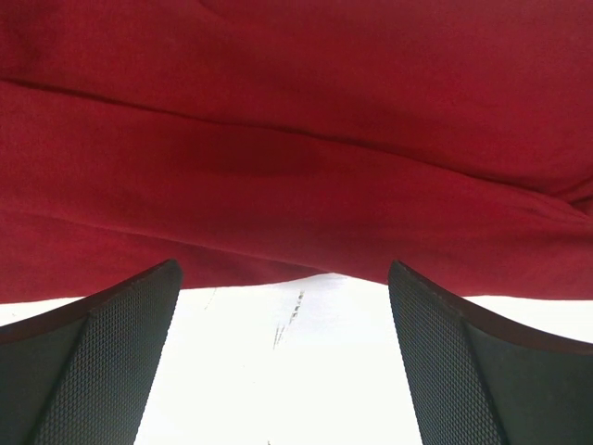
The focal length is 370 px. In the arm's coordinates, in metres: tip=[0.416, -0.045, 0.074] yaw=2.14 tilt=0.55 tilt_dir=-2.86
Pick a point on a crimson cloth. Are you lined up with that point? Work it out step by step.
Crimson cloth: pixel (254, 141)
Where the gripper would land: (270, 226)
Error right in the picture: about -0.006 m
Error up in the picture: about 0.044 m
Picture right, in the arm's axes = (cos(yaw), sin(yaw)) = (cos(2.14), sin(2.14)) = (-0.539, 0.842)
Picture up, in the arm's axes = (-sin(yaw), cos(yaw)) = (-0.842, -0.539)
Move = error right * picture right + error up * picture up = -0.006 * (-0.539, 0.842) + 0.044 * (-0.842, -0.539) = (-0.034, -0.029) m
New position = tip + move = (0.416, -0.045) + (-0.034, -0.029) = (0.382, -0.074) m
Length of the move = sqrt((-0.034)^2 + (-0.029)^2) = 0.045 m
Lined up (within 0.02 m)? 0.045 >= 0.02, so no
